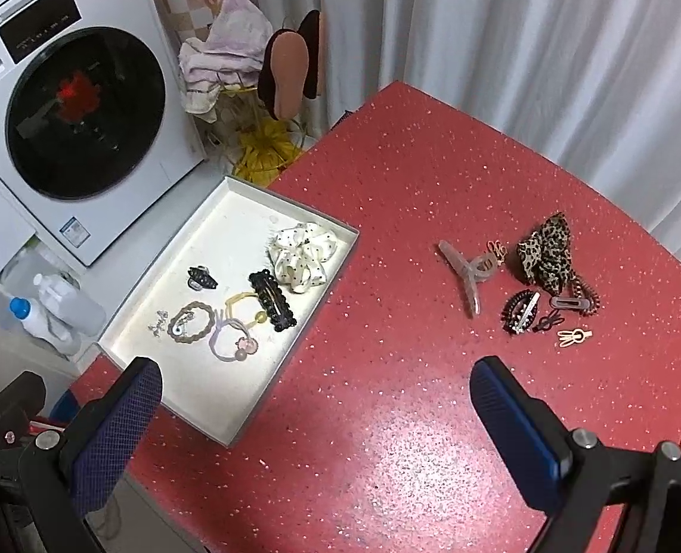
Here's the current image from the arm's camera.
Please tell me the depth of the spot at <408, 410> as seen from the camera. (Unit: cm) 37.8 cm
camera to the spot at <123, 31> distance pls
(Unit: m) 0.643 m
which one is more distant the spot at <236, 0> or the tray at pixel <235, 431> The spot at <236, 0>
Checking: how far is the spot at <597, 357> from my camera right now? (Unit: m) 0.397 m
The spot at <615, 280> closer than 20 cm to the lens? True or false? False
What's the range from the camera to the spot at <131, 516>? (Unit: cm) 73.4 cm
